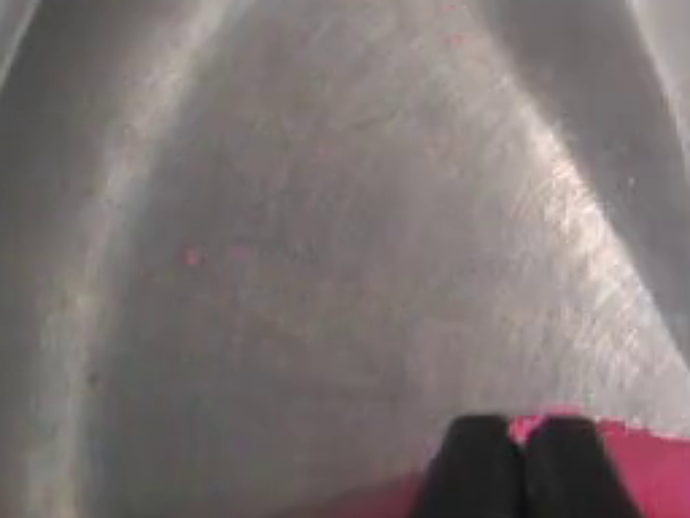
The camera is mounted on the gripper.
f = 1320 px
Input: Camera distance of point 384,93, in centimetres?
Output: It's 18.6 cm away.
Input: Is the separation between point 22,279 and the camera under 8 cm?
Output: No.
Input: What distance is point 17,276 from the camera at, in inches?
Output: The camera is 5.8 in from point 17,276.
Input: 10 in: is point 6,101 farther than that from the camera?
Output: No.
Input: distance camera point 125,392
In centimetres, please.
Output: 15.3 cm or so.
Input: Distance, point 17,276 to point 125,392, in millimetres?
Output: Around 18 mm.
